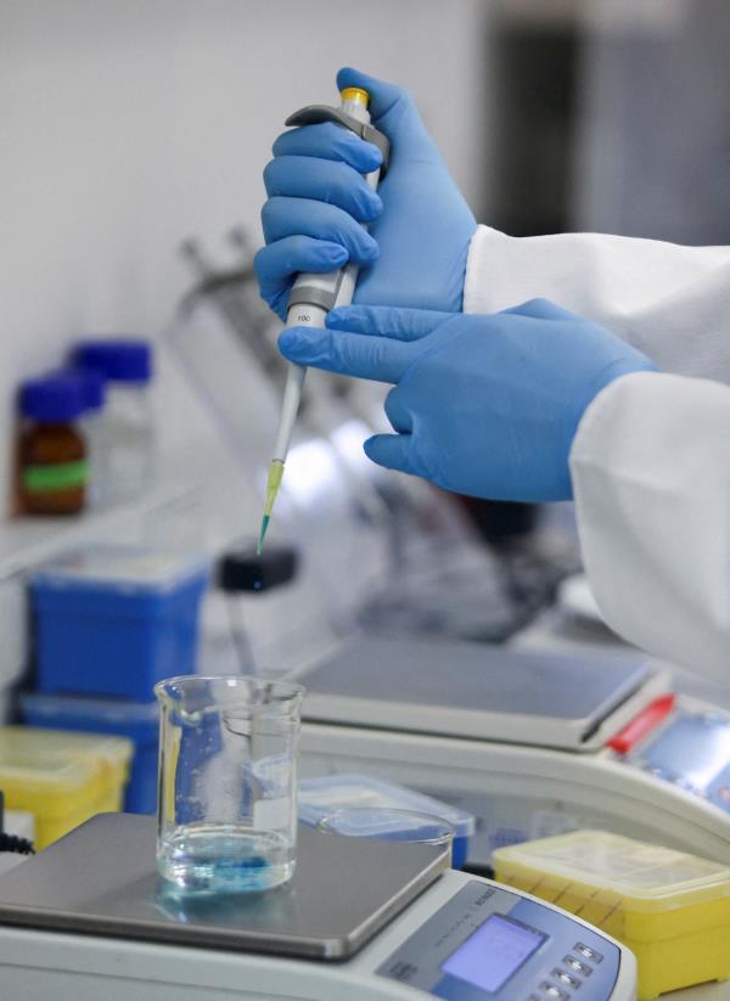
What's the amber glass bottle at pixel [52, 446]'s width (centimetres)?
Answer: approx. 4.5 cm
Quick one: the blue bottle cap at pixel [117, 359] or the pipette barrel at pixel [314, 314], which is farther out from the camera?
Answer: the blue bottle cap
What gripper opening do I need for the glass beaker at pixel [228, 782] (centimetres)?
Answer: approx. 6.2 cm
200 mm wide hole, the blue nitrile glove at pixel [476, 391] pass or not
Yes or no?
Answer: yes
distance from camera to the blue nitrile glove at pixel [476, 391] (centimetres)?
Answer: approx. 115.9 cm
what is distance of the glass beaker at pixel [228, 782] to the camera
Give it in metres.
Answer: approx. 1.080 m
